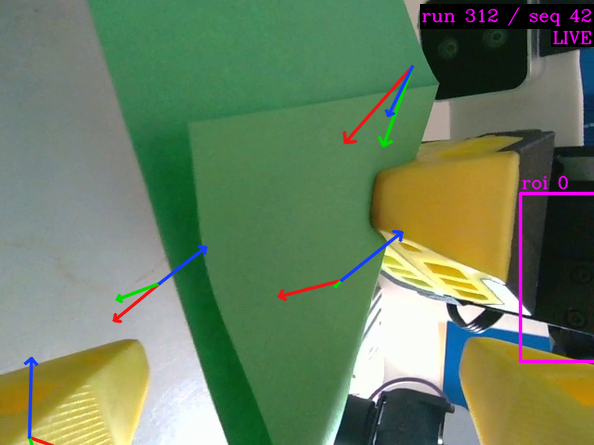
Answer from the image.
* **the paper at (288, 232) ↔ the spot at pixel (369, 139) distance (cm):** 3.3
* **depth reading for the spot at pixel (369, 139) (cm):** 9.0
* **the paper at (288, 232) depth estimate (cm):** 7.7
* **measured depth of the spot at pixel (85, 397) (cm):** 6.9
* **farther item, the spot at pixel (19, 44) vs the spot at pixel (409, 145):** spot at pixel (19, 44)
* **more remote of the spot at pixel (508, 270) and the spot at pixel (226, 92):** spot at pixel (508, 270)
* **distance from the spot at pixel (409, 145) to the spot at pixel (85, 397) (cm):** 9.5
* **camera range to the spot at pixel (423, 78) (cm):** 10.3
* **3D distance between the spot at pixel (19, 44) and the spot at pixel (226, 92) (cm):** 12.7
